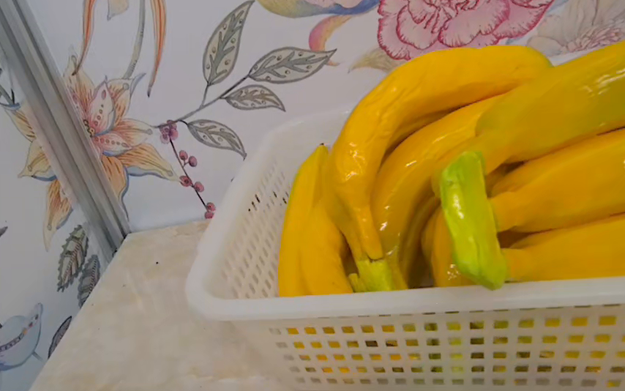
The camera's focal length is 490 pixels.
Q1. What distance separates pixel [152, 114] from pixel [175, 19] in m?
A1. 0.104

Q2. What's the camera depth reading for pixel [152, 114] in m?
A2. 0.573

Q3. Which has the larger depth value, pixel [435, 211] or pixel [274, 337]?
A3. pixel [435, 211]

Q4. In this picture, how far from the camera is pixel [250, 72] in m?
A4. 0.545

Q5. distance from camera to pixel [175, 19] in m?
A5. 0.526

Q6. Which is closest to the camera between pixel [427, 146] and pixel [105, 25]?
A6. pixel [427, 146]

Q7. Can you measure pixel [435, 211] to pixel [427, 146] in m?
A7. 0.038

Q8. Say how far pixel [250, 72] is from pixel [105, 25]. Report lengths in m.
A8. 0.165

